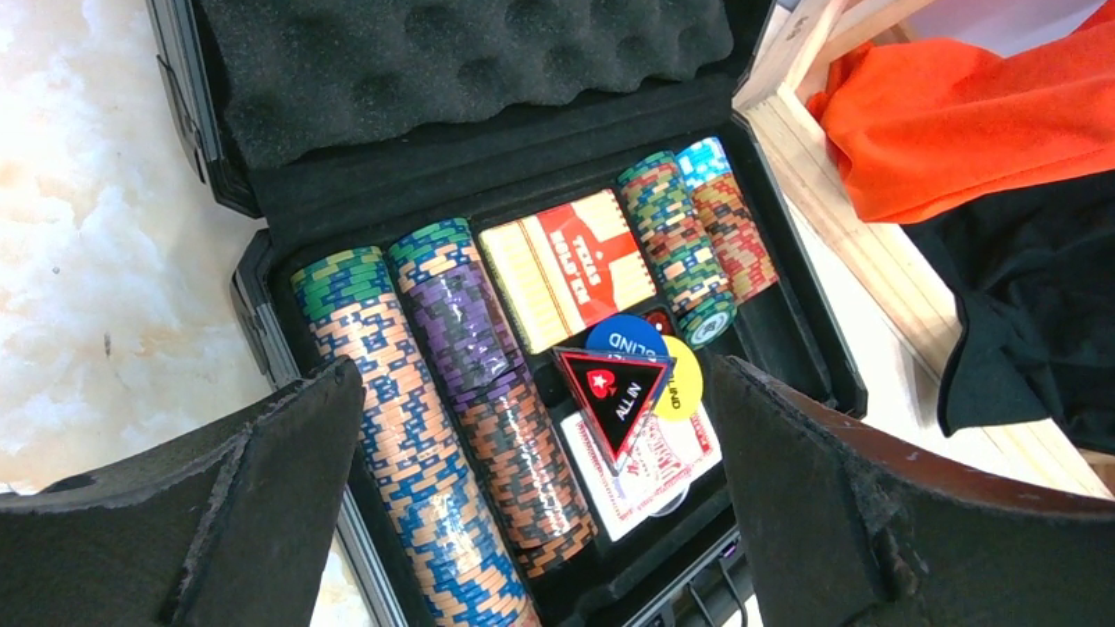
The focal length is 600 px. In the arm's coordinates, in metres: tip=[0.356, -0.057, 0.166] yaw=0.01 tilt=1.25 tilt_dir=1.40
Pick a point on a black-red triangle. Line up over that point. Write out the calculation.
Black-red triangle: pixel (617, 401)
Where the gripper would land: (409, 419)
Gap right in the picture: about 0.110 m
Gap up in the picture: about 0.018 m
Picture right, in the arm's axes = (cos(yaw), sin(yaw)) = (cos(0.01), sin(0.01)) = (1.000, 0.010)
Picture up, in the arm's axes = (-sin(yaw), cos(yaw)) = (-0.010, 1.000)
Move = gap right * picture right + gap up * picture up = 0.110 * (1.000, 0.010) + 0.018 * (-0.010, 1.000) = (0.110, 0.019) m
Target = tip + move = (0.356, -0.057) + (0.110, 0.019) = (0.466, -0.038) m
Length of the move = sqrt(0.110^2 + 0.019^2) = 0.112 m
Lined up to begin with (within 0.02 m)? 0.112 >= 0.02, so no
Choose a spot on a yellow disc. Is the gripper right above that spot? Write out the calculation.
Yellow disc: pixel (679, 403)
Where the gripper would land: (409, 419)
Gap right in the picture: about 0.156 m
Gap up in the picture: about 0.020 m
Picture right, in the arm's axes = (cos(yaw), sin(yaw)) = (cos(0.01), sin(0.01)) = (1.000, 0.010)
Picture up, in the arm's axes = (-sin(yaw), cos(yaw)) = (-0.010, 1.000)
Move = gap right * picture right + gap up * picture up = 0.156 * (1.000, 0.010) + 0.020 * (-0.010, 1.000) = (0.156, 0.022) m
Target = tip + move = (0.356, -0.057) + (0.156, 0.022) = (0.512, -0.035) m
Length of the move = sqrt(0.156^2 + 0.022^2) = 0.158 m
Lined up (within 0.02 m)? 0.158 >= 0.02, so no
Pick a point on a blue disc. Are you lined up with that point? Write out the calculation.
Blue disc: pixel (626, 334)
Where the gripper would land: (409, 419)
Gap right in the picture: about 0.121 m
Gap up in the picture: about 0.055 m
Picture right, in the arm's axes = (cos(yaw), sin(yaw)) = (cos(0.01), sin(0.01)) = (1.000, 0.010)
Picture up, in the arm's axes = (-sin(yaw), cos(yaw)) = (-0.010, 1.000)
Move = gap right * picture right + gap up * picture up = 0.121 * (1.000, 0.010) + 0.055 * (-0.010, 1.000) = (0.120, 0.056) m
Target = tip + move = (0.356, -0.057) + (0.120, 0.056) = (0.476, -0.001) m
Length of the move = sqrt(0.120^2 + 0.056^2) = 0.132 m
Lined up (within 0.02 m)? 0.132 >= 0.02, so no
